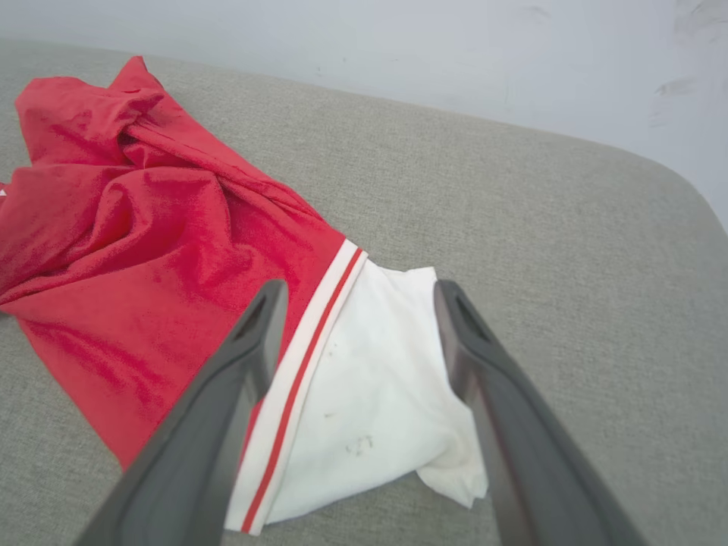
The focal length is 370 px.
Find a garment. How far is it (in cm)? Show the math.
Pixel: (126, 245)
Edge pixels: (110, 448), (273, 180)
Span in pixels = √((273 - 110)² + (448 - 180)²) = 314 px
Real span ≈ 17.4 cm
Distance from the camera = focal length × real span / span in pixels = 370 × 17.4 / 314 = 20.5 cm
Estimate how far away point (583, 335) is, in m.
0.233
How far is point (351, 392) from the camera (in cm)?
18.9
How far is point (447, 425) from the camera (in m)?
0.188
